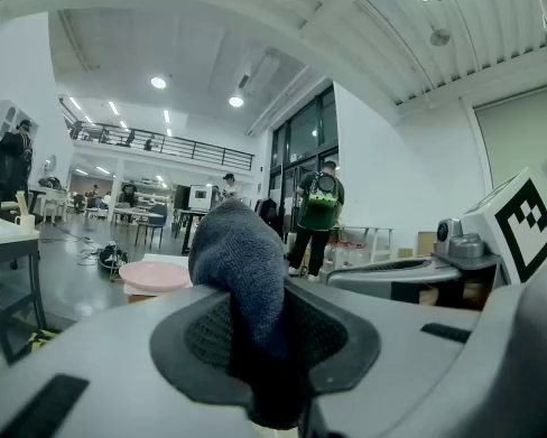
[request] how far away is the cloth from the camera in this shot
(Unit: metres) Roughly is fine. Return JSON.
[reply] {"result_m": 0.1}
[request] What's the camera's distance to the spot at (205,56) in metres? Roughly is fine. Return JSON.
[reply] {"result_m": 3.1}
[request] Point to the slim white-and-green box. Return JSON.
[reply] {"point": null}
[request] Quick one: depth of the spot at (250,141) in metres? Roughly is fine. Return JSON.
[reply] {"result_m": 6.6}
